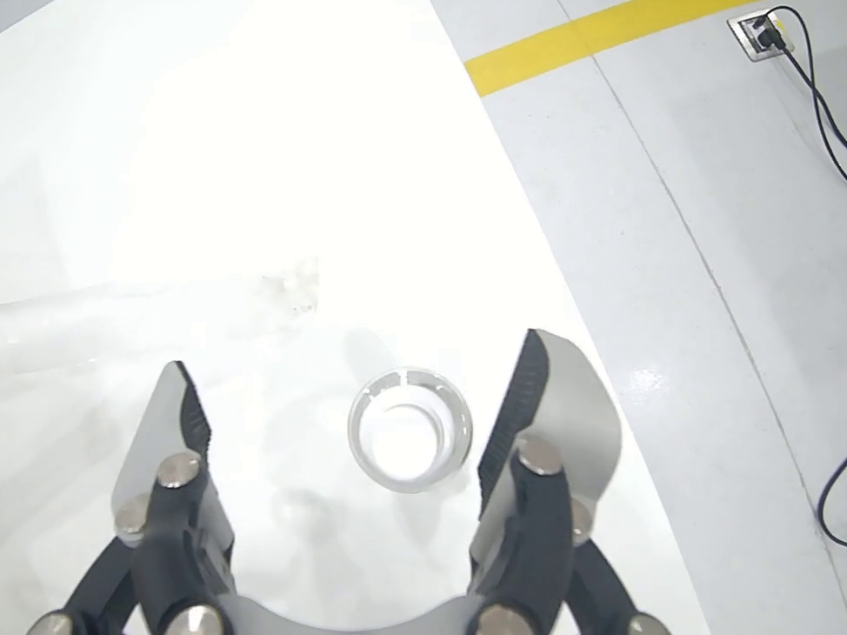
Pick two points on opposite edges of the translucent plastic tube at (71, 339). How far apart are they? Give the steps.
True span ≈ 4.8 cm
Edges: (65, 294), (75, 367)
Span in pixels = √((75 − 65)² + (367 − 294)²) = 74 px
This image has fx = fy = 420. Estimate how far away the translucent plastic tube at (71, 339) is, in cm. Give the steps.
Distance from the camera = focal length × true span / span in pixels = 420 × 4.8 / 74 = 27.2 cm
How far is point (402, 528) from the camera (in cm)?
22.3
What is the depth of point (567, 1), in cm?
91.1
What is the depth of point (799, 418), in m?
0.725
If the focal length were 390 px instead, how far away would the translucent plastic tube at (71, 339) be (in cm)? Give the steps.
Distance from the camera = focal length × true span / span in pixels = 390 × 4.8 / 74 = 25.3 cm
